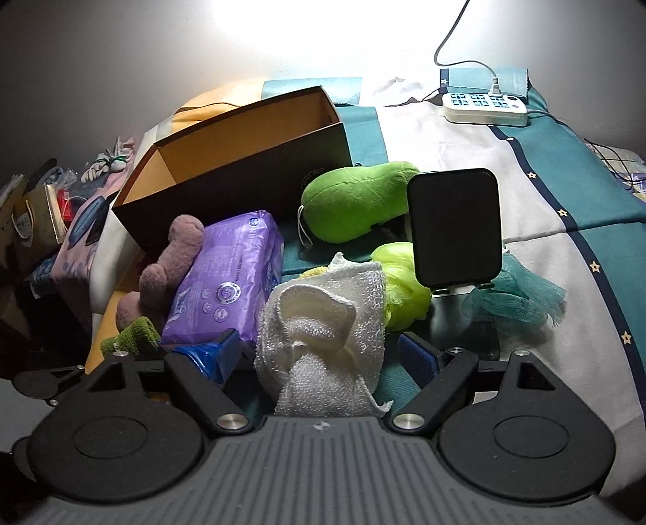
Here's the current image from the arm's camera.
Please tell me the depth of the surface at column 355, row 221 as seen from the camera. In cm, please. Around 30.7 cm.
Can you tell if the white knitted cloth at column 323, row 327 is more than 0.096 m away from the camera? Yep.
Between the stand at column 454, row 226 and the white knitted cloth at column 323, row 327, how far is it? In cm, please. Around 11.8 cm.
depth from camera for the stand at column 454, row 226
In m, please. Around 0.204 m.
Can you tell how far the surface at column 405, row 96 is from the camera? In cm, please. Around 58.6 cm.
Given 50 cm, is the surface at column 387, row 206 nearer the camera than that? Yep.
